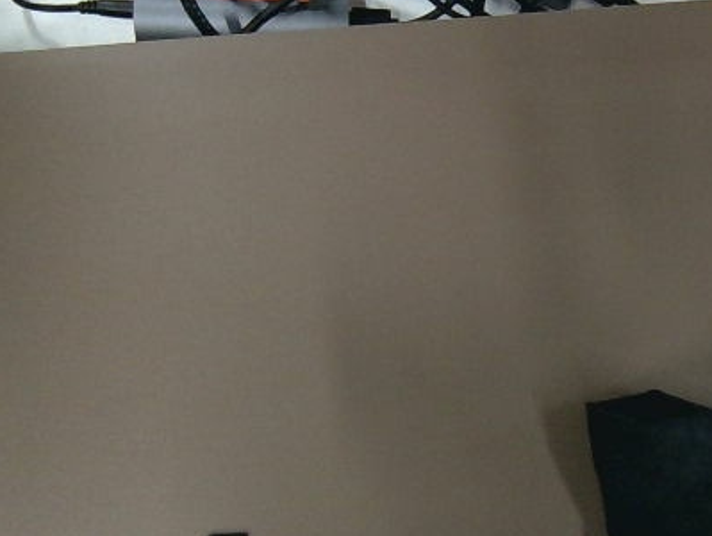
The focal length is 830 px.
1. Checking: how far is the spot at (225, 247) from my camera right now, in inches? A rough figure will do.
About 12 in.
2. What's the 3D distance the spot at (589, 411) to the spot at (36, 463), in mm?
About 188 mm.
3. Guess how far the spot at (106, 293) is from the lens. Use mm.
About 300 mm.
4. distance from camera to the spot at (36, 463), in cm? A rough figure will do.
About 28 cm.
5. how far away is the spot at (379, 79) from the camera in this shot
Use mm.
About 320 mm.
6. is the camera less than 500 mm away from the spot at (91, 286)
Yep.
